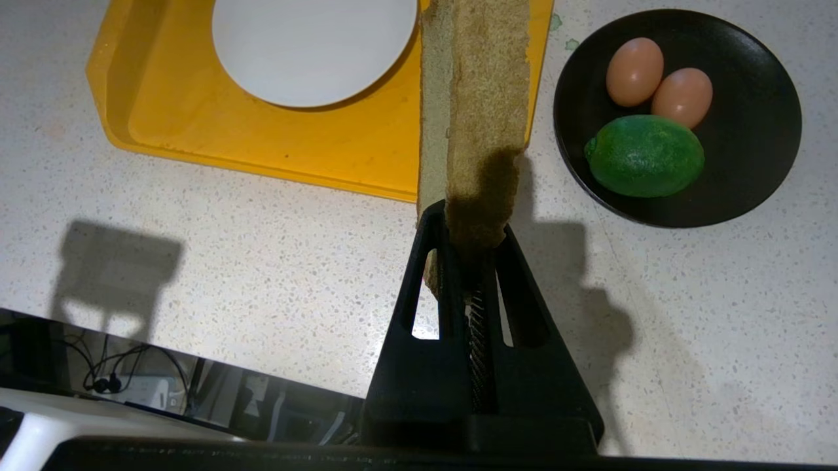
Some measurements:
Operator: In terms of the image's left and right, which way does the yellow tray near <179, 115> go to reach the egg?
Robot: Right
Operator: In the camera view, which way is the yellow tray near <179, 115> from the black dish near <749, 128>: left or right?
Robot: Left
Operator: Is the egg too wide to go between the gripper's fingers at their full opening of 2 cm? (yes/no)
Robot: Yes
